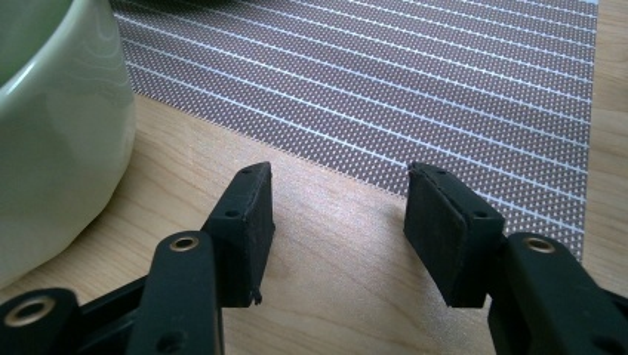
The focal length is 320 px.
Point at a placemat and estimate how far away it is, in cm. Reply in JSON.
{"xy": [373, 85], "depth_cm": 14.2}
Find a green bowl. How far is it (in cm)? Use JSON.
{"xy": [65, 93], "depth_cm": 6.5}
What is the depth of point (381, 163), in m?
0.12
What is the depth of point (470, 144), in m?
0.12
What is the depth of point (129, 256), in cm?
10.6
